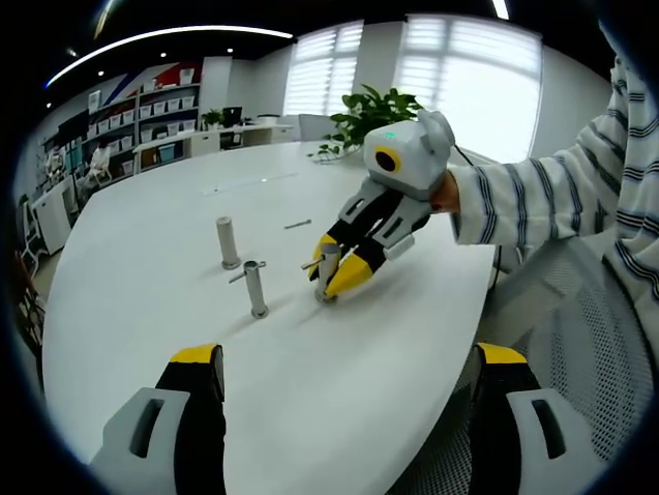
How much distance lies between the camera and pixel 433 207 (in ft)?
0.69

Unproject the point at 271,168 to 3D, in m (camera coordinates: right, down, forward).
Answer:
(-0.195, -0.264, 0.681)

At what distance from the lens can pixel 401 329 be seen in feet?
0.70

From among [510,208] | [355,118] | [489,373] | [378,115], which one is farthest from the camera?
[355,118]

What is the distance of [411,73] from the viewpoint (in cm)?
188.3

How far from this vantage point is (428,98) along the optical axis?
6.234 feet

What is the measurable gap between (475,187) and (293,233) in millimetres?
271

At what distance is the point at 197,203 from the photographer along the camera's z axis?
0.42 metres

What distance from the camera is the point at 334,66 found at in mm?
2624

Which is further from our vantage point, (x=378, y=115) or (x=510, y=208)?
(x=378, y=115)

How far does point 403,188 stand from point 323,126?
4.684ft

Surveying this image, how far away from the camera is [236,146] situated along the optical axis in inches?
137.54

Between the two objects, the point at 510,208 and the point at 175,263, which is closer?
the point at 510,208

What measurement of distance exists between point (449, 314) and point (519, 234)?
0.14 metres

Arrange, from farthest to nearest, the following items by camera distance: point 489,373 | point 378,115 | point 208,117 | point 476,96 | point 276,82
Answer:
1. point 276,82
2. point 208,117
3. point 476,96
4. point 378,115
5. point 489,373

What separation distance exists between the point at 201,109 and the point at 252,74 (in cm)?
168.7

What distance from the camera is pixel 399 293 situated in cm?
26.0

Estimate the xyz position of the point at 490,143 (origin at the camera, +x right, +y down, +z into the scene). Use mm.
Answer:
(1658, -1110, 1635)

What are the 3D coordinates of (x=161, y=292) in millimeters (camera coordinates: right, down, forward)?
(-211, 54, 211)

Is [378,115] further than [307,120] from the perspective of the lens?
No

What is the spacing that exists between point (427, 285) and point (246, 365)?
24.3cm

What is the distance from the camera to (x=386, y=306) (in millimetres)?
241

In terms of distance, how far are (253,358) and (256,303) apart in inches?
2.12
